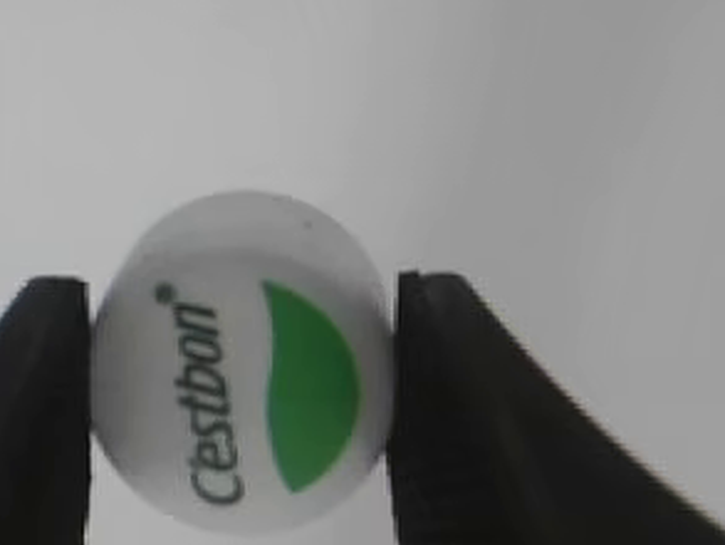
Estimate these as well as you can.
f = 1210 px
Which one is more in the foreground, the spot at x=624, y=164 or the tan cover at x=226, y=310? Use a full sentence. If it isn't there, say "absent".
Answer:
absent
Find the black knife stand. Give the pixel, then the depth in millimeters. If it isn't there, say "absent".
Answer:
absent
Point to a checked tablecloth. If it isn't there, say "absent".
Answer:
absent
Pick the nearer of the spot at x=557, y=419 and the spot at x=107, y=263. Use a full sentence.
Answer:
When the spot at x=557, y=419 and the spot at x=107, y=263 are compared by distance to the camera, the closer is the spot at x=557, y=419.
